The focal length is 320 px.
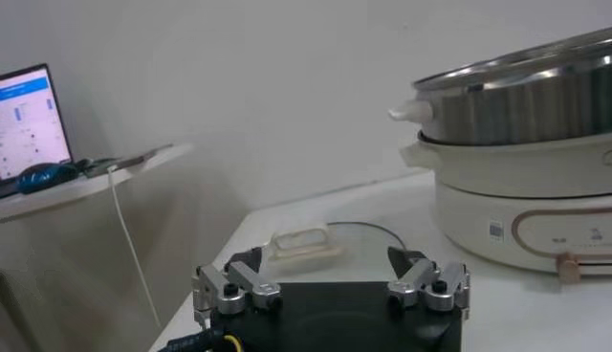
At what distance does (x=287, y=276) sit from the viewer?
461 mm

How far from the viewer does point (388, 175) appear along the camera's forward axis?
0.760 metres

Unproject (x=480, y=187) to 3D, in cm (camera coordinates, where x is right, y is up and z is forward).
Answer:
(18.8, -0.7, 33.9)

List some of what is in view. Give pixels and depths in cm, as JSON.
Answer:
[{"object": "steamer", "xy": [521, 163], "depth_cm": 29.5}]

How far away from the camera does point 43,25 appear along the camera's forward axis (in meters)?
0.759

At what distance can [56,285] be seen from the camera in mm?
990

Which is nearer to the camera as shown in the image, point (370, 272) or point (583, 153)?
point (583, 153)

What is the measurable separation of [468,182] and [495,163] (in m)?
0.043

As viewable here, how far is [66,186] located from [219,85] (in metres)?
0.411

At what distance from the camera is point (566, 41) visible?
451mm

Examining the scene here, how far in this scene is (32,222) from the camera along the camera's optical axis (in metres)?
0.935

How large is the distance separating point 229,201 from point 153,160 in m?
0.318

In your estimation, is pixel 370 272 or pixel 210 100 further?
pixel 210 100

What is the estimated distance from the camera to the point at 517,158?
0.296 meters

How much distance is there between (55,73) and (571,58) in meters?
1.017

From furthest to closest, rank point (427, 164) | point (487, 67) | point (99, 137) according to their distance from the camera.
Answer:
point (99, 137), point (487, 67), point (427, 164)

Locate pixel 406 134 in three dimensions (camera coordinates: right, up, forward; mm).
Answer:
(233, 108, 730)

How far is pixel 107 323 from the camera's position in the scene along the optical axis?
1009mm
